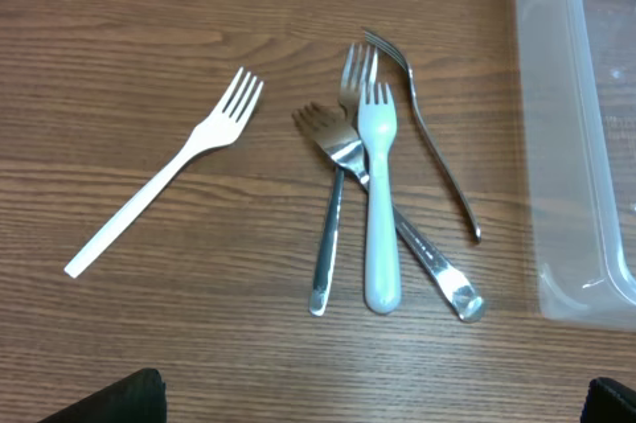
### Please check if the fingers are aligned to the white plastic fork at x=377, y=110 within 2 in. Answer yes or no.
yes

### Please check if the fingers are aligned to the metal fork at x=373, y=38 within 1 in. Answer yes or no.
no

### Please check if the fingers are aligned to the thin metal handle at x=324, y=270 within 2 in. Answer yes or no.
no

### Moving forward 4 in along where it's aimed, does the hand stay short of the thin metal handle at x=324, y=270? Answer yes or no.
yes

### Looking down the gripper's axis, how far ahead of the tips is the metal fork at x=373, y=38 (inches)? Digits only.
11.7

